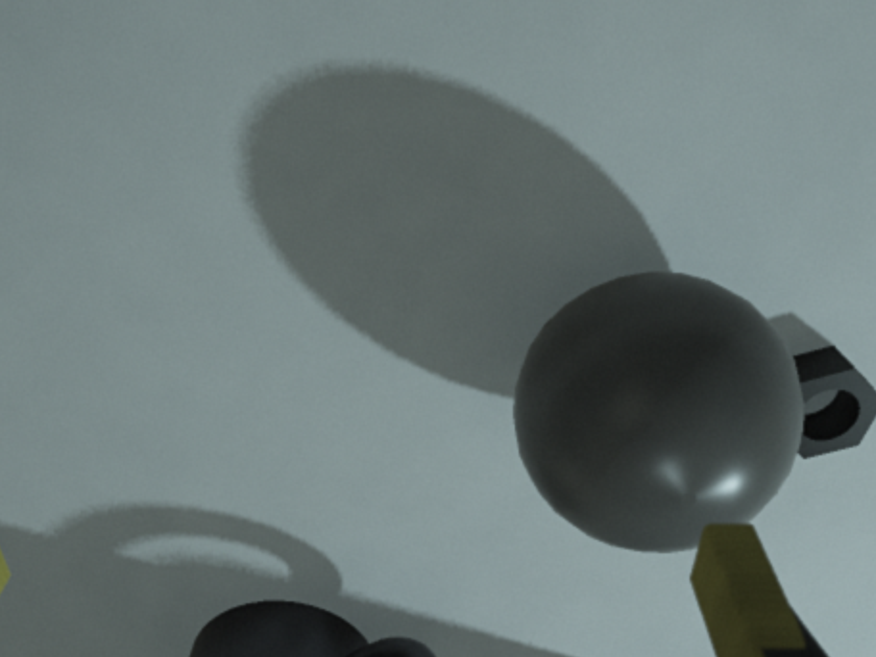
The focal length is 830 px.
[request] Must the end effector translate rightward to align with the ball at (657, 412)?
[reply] yes
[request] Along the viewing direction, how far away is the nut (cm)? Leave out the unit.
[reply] 23.1
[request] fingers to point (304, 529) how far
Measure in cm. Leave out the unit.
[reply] 15.8
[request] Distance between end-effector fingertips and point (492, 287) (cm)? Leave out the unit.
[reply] 12.4
